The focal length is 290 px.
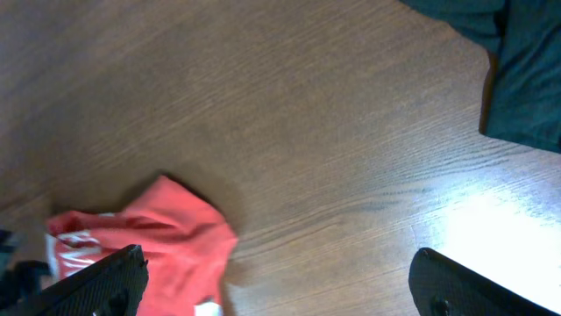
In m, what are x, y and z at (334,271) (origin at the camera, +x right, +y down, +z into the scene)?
(0.065, 0.132, 0.327)

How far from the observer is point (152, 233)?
0.35m

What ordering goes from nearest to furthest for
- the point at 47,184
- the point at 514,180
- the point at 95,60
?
the point at 514,180
the point at 95,60
the point at 47,184

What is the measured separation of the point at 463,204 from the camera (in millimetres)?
291

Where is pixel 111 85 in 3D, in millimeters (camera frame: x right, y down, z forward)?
(-196, -84, 334)

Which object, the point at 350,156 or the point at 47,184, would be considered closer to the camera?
the point at 350,156

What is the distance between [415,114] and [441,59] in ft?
0.18

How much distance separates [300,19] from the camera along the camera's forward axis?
0.28m

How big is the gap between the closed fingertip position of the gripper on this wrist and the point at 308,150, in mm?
219

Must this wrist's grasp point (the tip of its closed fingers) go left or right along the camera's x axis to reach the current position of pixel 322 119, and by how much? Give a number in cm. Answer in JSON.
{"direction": "right", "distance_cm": 4.7}

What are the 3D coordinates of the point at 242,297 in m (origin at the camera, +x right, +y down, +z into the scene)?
(-0.044, 0.175, 0.354)

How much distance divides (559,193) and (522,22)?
0.17m

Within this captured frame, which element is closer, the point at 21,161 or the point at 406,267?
the point at 406,267

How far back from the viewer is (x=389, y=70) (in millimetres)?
280

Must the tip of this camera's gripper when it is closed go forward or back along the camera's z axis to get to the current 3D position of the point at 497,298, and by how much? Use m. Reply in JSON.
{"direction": "back", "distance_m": 0.034}

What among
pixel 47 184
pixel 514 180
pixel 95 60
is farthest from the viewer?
pixel 47 184

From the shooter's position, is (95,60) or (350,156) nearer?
(350,156)

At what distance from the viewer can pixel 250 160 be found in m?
0.32

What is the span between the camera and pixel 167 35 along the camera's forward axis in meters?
0.31

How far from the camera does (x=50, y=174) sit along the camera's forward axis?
371 mm

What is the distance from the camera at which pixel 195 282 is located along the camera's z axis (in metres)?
0.36

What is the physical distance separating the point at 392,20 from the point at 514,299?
272mm

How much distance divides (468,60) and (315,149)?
0.551 feet

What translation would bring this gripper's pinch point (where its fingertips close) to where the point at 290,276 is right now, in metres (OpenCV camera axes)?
(0.015, 0.107, 0.243)

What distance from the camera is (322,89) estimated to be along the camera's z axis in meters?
0.29

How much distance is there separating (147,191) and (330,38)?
0.28 metres

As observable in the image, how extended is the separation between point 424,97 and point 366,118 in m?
0.06
